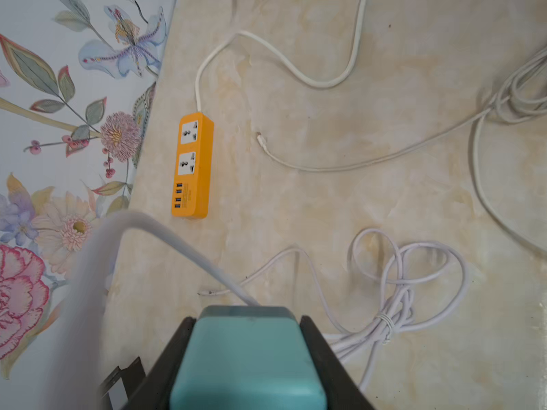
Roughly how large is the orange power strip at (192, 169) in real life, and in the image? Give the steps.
Real span ≈ 16.0 cm
Edges: (189, 217), (197, 112)
Span in pixels = √((197 − 189)² + (217 − 112)²) = 105 px
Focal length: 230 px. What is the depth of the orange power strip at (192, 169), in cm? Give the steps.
Distance from the camera = focal length × real span ÷ span in pixels = 230 × 16.0 ÷ 105 = 35.0 cm
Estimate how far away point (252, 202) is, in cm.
33.2
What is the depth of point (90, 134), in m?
0.417
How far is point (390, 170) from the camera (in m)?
0.259
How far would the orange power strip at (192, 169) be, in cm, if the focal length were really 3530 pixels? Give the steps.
Distance from the camera = focal length × real span ÷ span in pixels = 3530 × 16.0 ÷ 105 = 537.9 cm
